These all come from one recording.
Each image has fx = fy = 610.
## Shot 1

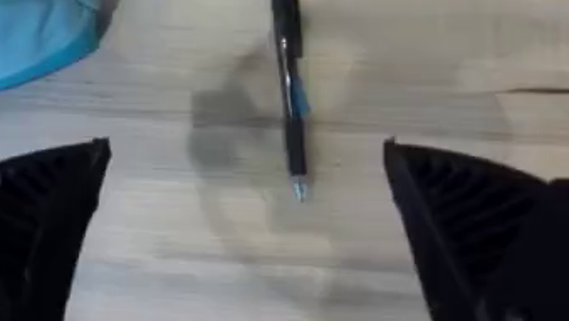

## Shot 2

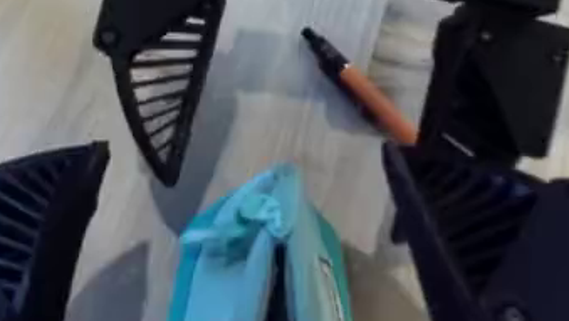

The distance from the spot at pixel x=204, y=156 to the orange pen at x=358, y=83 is 0.092 m.
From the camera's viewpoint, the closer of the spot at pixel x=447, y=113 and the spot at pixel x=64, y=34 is the spot at pixel x=447, y=113.
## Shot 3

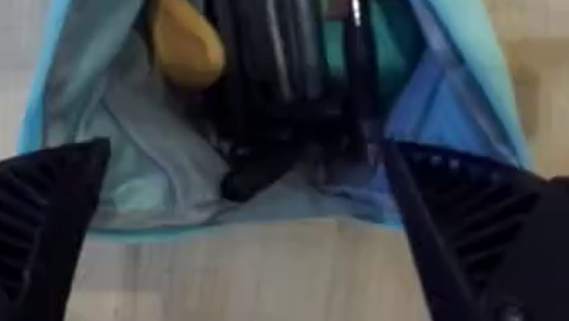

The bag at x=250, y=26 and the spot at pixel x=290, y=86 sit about 0.027 m from each other.
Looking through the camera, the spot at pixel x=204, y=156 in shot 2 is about 0.325 m away.
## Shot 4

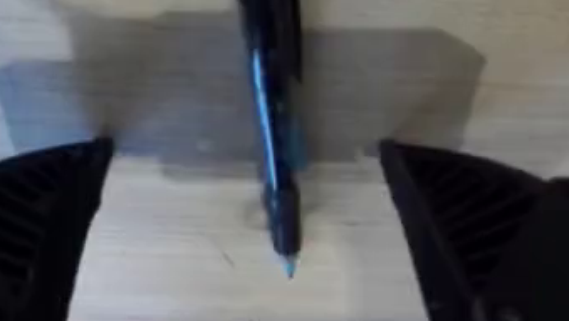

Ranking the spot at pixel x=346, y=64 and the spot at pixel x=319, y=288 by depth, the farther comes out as the spot at pixel x=319, y=288.
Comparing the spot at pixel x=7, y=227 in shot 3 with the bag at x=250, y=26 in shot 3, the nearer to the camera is the spot at pixel x=7, y=227 in shot 3.
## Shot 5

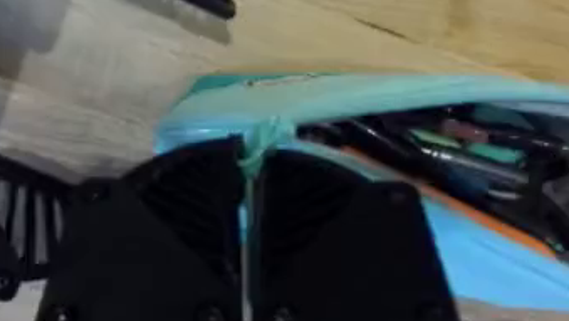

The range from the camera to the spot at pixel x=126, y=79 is 0.311 m.
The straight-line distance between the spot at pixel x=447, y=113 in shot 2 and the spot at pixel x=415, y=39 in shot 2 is 0.127 m.
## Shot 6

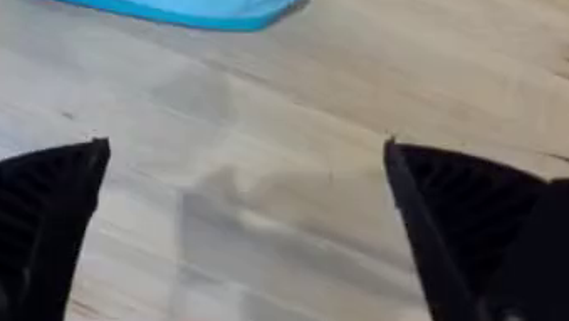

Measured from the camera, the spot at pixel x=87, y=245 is 0.457 m away.
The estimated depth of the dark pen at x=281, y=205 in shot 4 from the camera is 0.218 m.
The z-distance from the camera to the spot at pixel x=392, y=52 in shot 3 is 0.225 m.
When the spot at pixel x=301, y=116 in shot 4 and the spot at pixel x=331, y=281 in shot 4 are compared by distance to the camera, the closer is the spot at pixel x=301, y=116 in shot 4.
